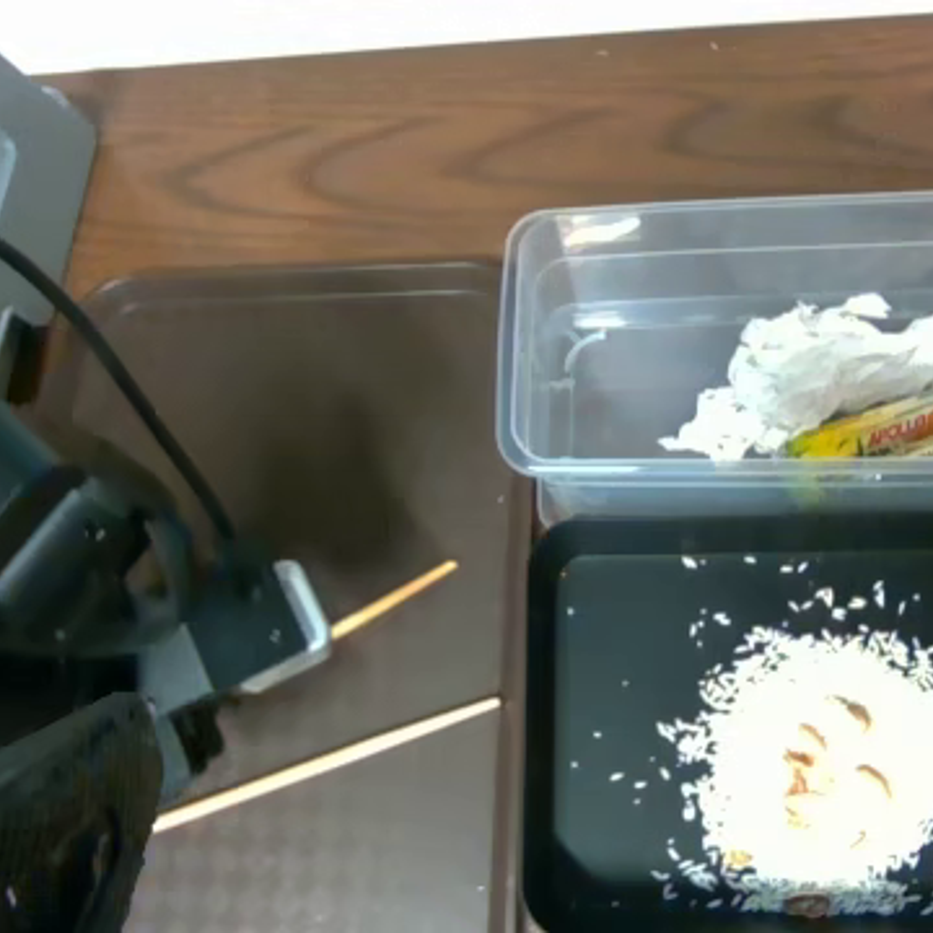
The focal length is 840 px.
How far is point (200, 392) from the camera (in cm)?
50.2
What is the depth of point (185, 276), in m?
0.526
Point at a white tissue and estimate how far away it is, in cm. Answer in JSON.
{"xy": [820, 366], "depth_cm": 43.8}
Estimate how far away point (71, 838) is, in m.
0.081
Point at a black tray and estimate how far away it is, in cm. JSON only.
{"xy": [618, 664], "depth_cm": 42.2}
